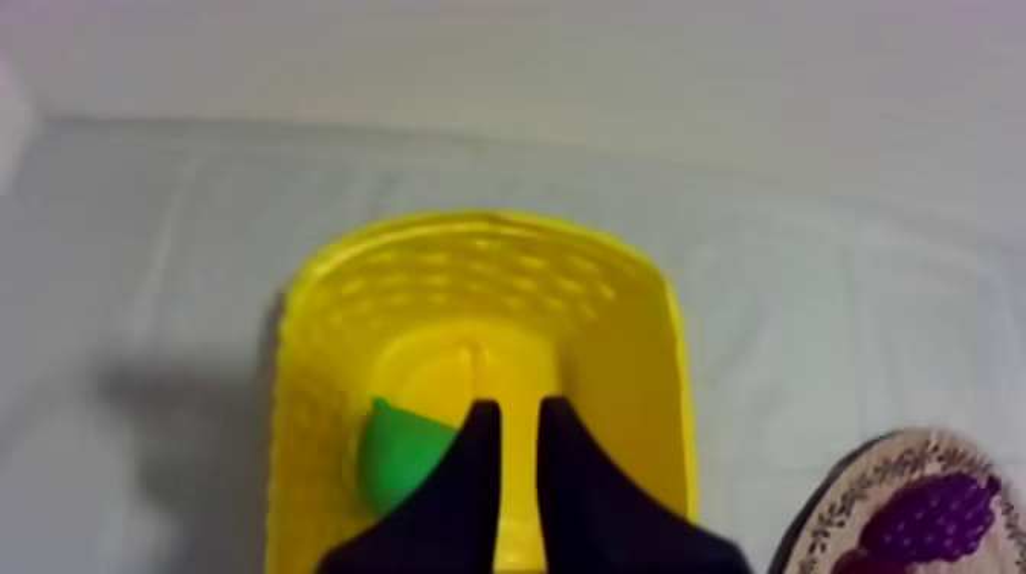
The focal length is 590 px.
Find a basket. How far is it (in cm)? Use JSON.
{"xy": [454, 307], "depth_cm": 36.2}
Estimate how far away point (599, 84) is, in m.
0.38
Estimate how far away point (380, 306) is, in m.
0.33
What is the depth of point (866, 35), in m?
0.30
